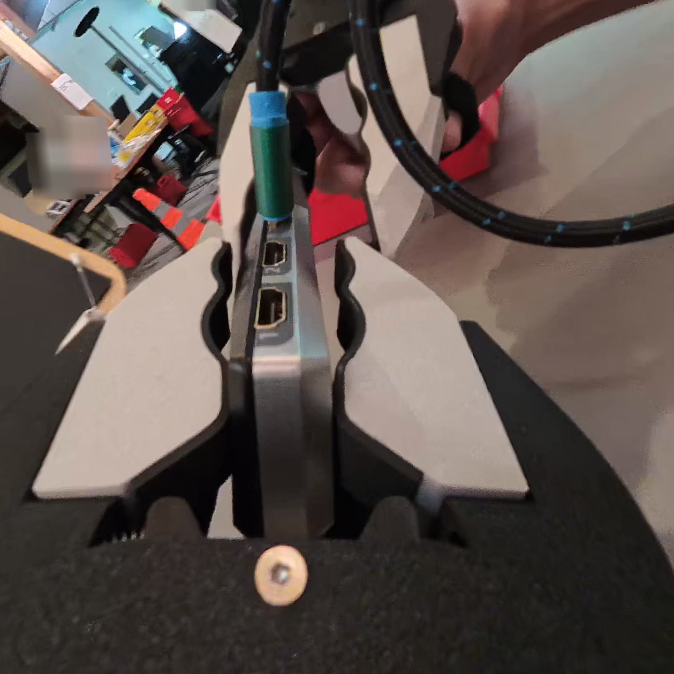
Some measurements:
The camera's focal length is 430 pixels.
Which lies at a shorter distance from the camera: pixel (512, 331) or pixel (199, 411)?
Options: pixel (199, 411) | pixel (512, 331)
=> pixel (199, 411)
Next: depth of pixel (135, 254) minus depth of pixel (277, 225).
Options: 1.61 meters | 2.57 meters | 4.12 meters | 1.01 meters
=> 4.12 meters
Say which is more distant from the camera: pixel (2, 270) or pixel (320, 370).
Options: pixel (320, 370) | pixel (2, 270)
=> pixel (2, 270)
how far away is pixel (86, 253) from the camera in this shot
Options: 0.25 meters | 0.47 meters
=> 0.47 meters
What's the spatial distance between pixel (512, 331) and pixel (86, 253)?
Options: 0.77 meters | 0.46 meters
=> 0.46 meters
